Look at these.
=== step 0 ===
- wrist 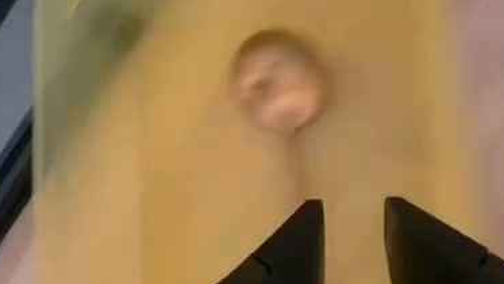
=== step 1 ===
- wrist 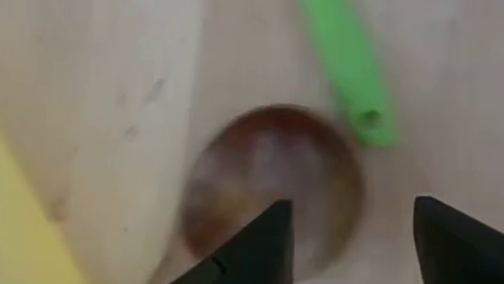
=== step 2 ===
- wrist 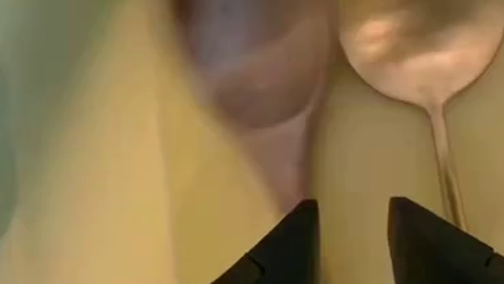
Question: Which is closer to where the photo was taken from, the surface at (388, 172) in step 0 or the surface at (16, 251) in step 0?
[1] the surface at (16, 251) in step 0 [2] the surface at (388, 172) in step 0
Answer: 2

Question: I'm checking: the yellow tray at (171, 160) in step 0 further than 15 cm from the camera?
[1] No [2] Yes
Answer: 2

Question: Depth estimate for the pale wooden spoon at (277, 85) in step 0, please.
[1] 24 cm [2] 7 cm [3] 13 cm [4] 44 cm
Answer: 1

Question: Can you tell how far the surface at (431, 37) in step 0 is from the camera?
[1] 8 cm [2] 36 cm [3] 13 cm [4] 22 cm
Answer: 4

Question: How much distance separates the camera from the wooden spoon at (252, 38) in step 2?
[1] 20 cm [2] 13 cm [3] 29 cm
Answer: 2

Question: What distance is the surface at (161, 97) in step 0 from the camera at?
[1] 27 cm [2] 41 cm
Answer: 1

